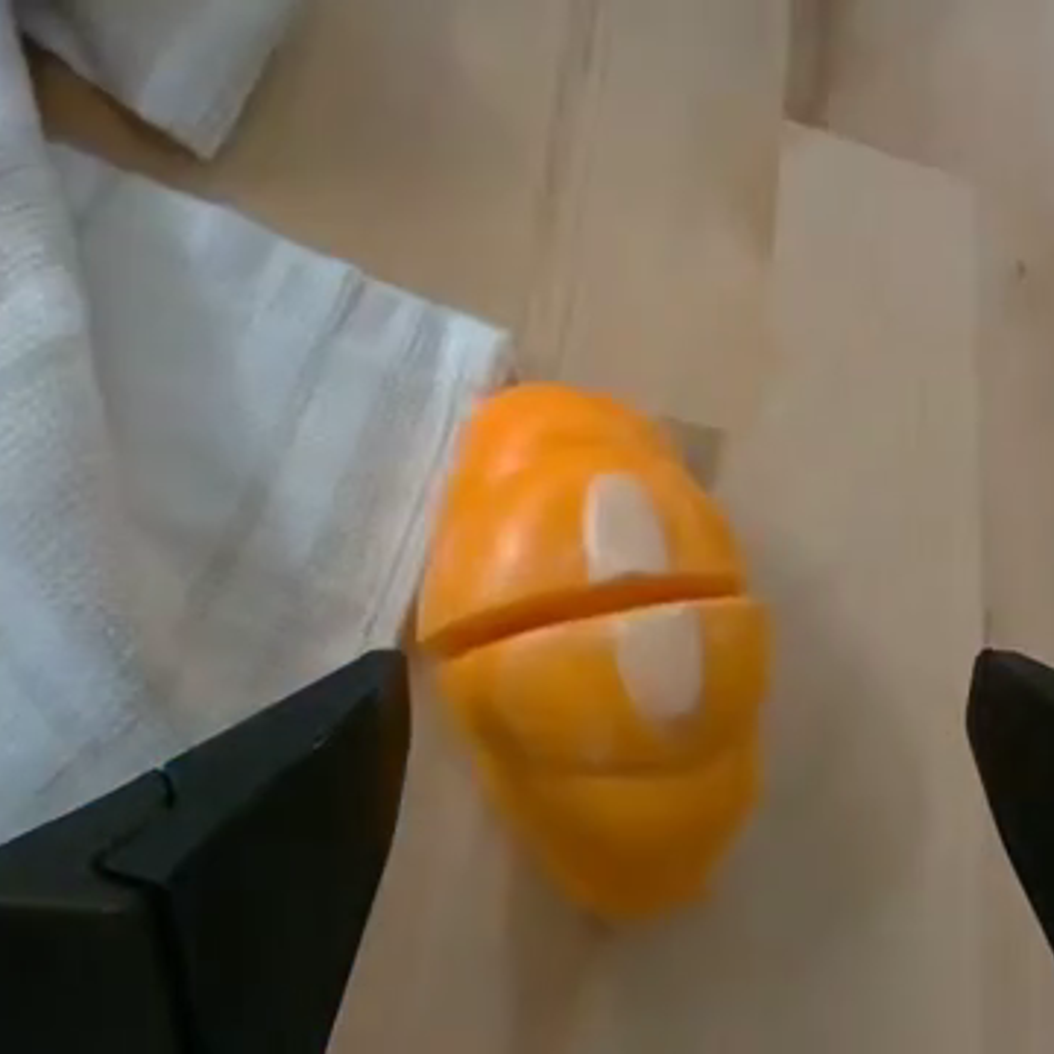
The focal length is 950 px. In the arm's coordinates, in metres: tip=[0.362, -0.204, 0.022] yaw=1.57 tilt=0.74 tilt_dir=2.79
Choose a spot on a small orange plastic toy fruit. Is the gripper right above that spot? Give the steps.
Small orange plastic toy fruit: pixel (589, 613)
Where the gripper would land: (705, 703)
Offset right in the image ~ -0.014 m
Offset up in the image ~ 0.010 m
Image right, in the arm's axes = (cos(yaw), sin(yaw)) = (cos(1.57), sin(1.57)) = (0.001, 1.000)
Image up, in the arm's axes = (-sin(yaw), cos(yaw)) = (-1.000, 0.001)
Move = offset right * image right + offset up * image up = -0.014 * (0.001, 1.000) + 0.010 * (-1.000, 0.001) = (-0.010, -0.014) m
New position = tip + move = (0.362, -0.204) + (-0.010, -0.014) = (0.352, -0.218) m
Length of the move = sqrt((-0.010)**2 + (-0.014)**2) = 0.017 m
Lined up (within 0.02 m)? 0.017 < 0.02, so yes
